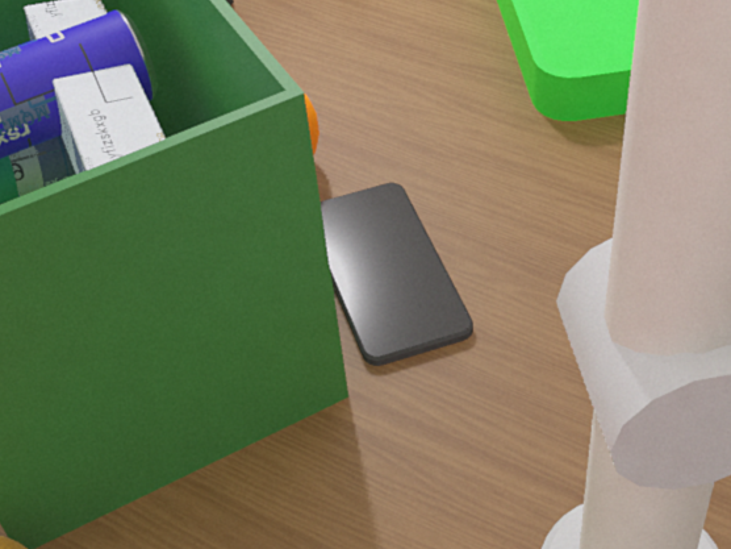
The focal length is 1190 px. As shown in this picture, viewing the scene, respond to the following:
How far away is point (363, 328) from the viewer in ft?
2.322

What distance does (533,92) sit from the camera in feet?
2.765

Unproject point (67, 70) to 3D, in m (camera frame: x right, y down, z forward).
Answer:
(-0.160, -0.110, 0.642)

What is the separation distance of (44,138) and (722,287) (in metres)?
0.411

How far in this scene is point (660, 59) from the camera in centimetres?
32.8

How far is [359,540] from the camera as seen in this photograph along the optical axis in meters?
0.619

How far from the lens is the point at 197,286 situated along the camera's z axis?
1.861 ft

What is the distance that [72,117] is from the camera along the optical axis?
2.025 feet

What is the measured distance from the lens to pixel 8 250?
499mm

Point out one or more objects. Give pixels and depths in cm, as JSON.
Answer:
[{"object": "can", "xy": [13, 95], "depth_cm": 63.4}, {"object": "phone", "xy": [391, 277], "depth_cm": 73.5}]

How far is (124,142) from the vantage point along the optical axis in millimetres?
604

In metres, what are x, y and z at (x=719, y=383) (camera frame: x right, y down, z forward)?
(0.118, 0.036, 0.396)
